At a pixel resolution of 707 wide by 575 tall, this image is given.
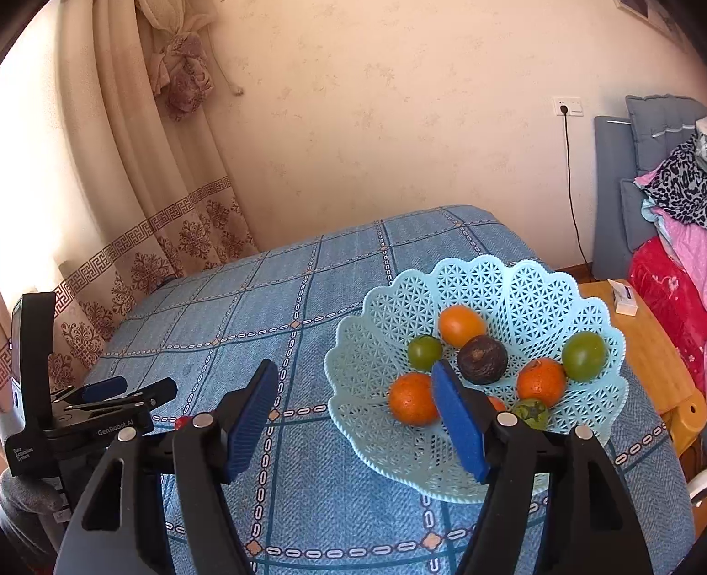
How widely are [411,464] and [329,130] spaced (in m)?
1.107

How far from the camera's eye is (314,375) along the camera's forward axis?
26.6cm

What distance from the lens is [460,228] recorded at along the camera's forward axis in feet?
1.315

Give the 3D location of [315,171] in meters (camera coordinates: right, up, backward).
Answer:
(-0.155, 0.472, -1.067)

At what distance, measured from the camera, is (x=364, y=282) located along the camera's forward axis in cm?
36.6

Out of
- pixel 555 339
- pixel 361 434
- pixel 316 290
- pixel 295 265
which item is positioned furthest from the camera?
pixel 295 265

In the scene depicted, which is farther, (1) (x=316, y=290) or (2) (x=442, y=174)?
(2) (x=442, y=174)

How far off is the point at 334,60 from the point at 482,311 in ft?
3.510

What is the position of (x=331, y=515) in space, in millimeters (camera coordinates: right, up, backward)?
(-15, -157, -146)

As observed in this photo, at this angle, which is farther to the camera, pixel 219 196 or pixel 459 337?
pixel 219 196

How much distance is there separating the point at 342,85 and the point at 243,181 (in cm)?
57.8

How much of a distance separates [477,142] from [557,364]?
1.076 metres

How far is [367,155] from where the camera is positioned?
1018 millimetres

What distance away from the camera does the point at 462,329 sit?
0.217 metres

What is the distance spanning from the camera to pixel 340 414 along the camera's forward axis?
0.495ft

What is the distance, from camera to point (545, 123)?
83.6cm

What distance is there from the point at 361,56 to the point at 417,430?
3.791 feet

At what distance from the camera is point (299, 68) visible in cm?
83.1

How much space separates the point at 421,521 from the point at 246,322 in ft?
1.065

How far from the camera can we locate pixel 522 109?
0.827m

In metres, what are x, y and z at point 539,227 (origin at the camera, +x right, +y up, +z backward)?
(0.877, 0.286, -1.092)

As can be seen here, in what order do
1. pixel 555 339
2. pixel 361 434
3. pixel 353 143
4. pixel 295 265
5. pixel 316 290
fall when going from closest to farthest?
pixel 361 434 < pixel 555 339 < pixel 316 290 < pixel 295 265 < pixel 353 143

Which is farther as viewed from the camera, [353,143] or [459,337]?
[353,143]
